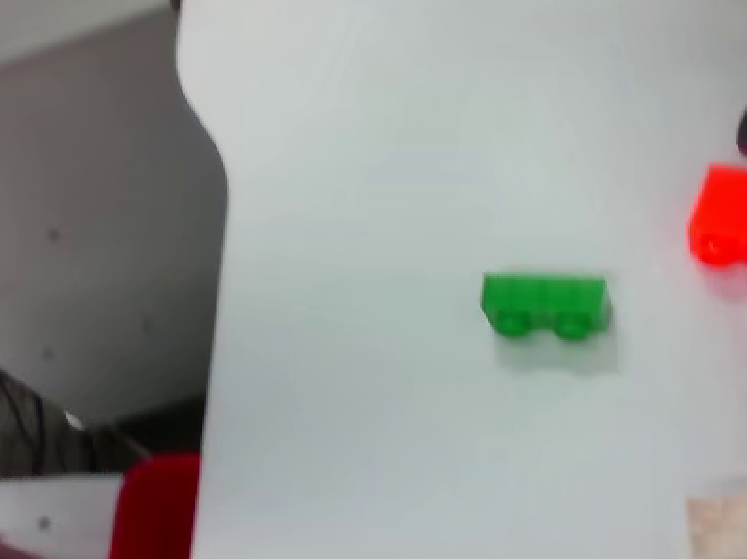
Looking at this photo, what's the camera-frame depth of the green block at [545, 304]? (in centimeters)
29.8 cm
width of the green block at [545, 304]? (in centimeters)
1.5 cm
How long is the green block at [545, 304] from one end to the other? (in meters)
0.033 m
